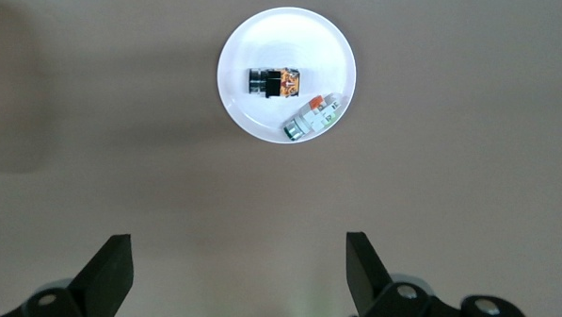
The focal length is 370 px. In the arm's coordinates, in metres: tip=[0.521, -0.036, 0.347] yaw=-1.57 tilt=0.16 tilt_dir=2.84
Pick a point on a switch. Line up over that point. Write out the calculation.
Switch: at (273, 82)
Going straight down, the gripper lands at: (264, 85)
Gap right in the image ≈ 0.012 m
Gap up in the image ≈ 0.005 m
Image right, in the arm's axes = (cos(yaw), sin(yaw)) = (cos(-1.57), sin(-1.57)) = (0.001, -1.000)
Image up, in the arm's axes = (-sin(yaw), cos(yaw)) = (1.000, 0.001)
Move = gap right × image right + gap up × image up = 0.012 × (0.001, -1.000) + 0.005 × (1.000, 0.001) = (0.005, -0.012) m
Goal = tip + move = (0.521, -0.036) + (0.005, -0.012) = (0.526, -0.048) m
Length of the move = √(0.005² + (-0.012)²) = 0.013 m
Lined up already (within 0.02 m)? 0.013 < 0.02, so yes
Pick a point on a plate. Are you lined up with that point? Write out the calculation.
Plate: at (290, 36)
Going straight down, the gripper lands at: (264, 85)
Gap right in the image ≈ 0.034 m
Gap up in the image ≈ 0.062 m
Image right, in the arm's axes = (cos(yaw), sin(yaw)) = (cos(-1.57), sin(-1.57)) = (0.001, -1.000)
Image up, in the arm's axes = (-sin(yaw), cos(yaw)) = (1.000, 0.001)
Move = gap right × image right + gap up × image up = 0.034 × (0.001, -1.000) + 0.062 × (1.000, 0.001) = (0.062, -0.034) m
Goal = tip + move = (0.521, -0.036) + (0.062, -0.034) = (0.583, -0.070) m
Length of the move = √(0.062² + (-0.034)²) = 0.071 m
Lined up (within 0.02 m)? 0.071 ≥ 0.02, so no
